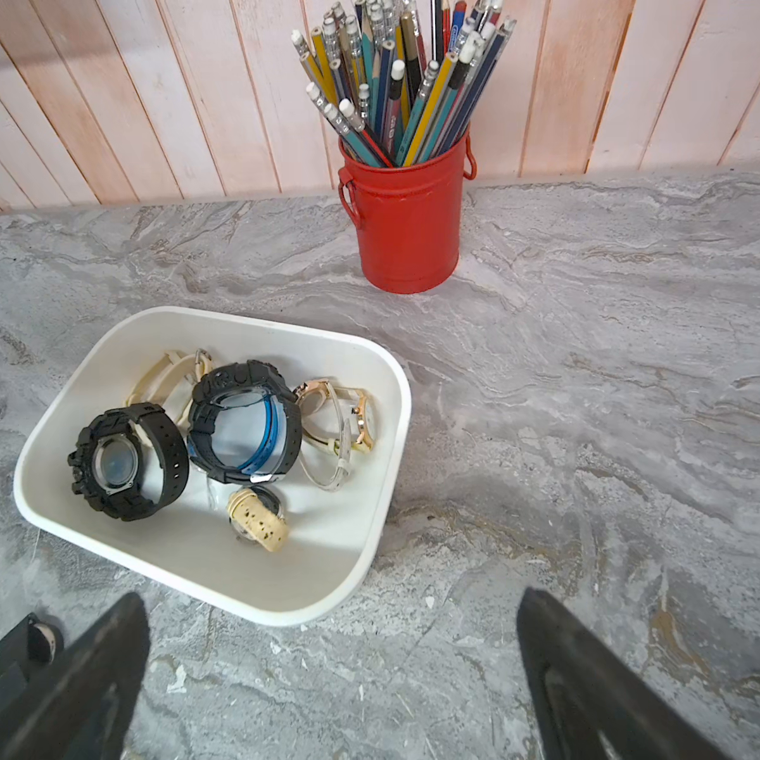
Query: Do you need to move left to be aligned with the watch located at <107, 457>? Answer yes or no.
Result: yes
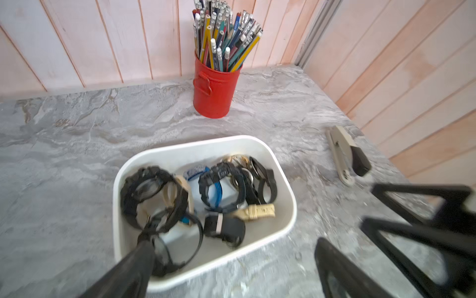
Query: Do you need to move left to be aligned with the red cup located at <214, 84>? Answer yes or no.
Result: yes
